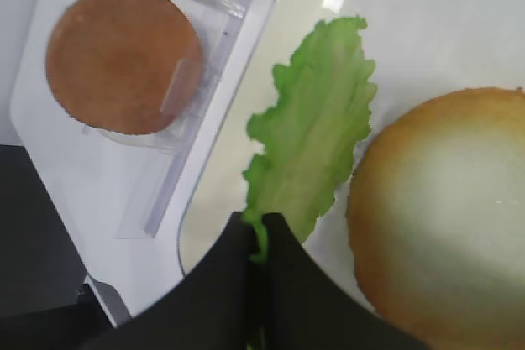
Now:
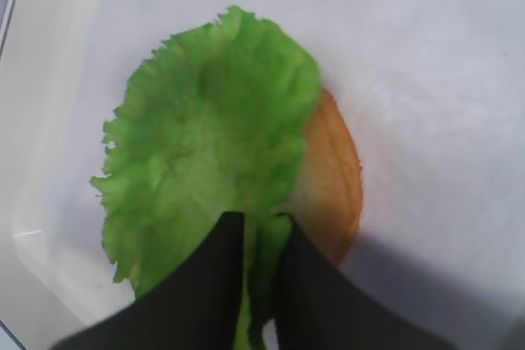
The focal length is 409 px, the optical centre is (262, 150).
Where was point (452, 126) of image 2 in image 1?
out of view
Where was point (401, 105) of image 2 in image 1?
out of view
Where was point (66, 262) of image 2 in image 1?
hidden
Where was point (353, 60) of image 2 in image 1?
out of view
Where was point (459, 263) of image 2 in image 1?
out of view
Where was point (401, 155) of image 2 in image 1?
out of view
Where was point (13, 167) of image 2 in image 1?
[231, 178]
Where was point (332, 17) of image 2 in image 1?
out of view
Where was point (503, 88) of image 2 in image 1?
out of view
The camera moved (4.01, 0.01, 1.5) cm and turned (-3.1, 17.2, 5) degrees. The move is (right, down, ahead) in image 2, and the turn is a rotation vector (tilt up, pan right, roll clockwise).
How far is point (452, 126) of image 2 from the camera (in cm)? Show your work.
In image 1: out of view, so can't triangulate
Estimated depth ≈ 12.7 cm
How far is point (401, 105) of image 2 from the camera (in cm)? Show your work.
In image 1: out of view, so can't triangulate
Estimated depth ≈ 13.4 cm
